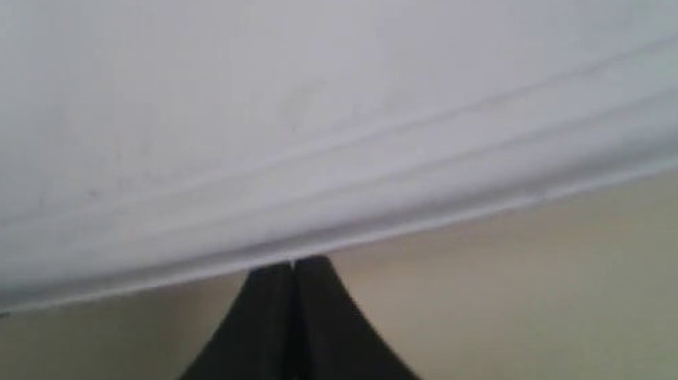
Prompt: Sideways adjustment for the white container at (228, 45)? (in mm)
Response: 16 mm to the left

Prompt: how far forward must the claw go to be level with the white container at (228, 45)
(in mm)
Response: 73 mm

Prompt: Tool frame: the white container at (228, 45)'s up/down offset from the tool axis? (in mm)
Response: 31 mm up

